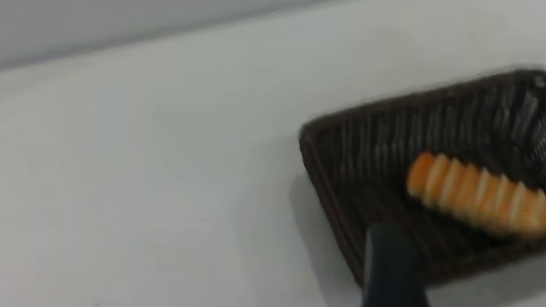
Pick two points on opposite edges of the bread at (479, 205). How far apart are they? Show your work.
Real span ≈ 5.9 cm
Opposite edges: (472, 226), (493, 173)
Span in the image = √((493 − 472)² + (226 − 173)²) = 57 px
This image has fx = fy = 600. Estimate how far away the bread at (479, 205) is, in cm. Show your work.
Depth = focal length × real span / span in the image = 600 × 5.9 / 57 = 62.1 cm
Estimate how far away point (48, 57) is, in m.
0.82
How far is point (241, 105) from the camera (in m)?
0.76
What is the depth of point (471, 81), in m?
0.66
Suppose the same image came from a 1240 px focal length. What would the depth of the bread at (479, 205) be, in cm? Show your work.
Depth = focal length × real span / span in the image = 1240 × 5.9 / 57 = 128.4 cm
